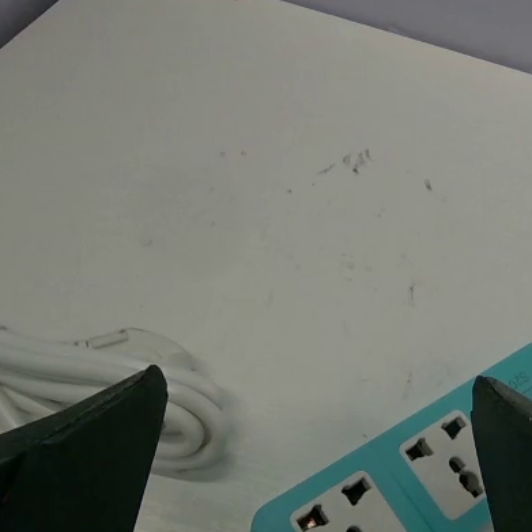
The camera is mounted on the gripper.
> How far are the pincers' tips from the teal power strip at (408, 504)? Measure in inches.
2.9 inches
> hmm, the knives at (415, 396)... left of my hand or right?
Not in frame
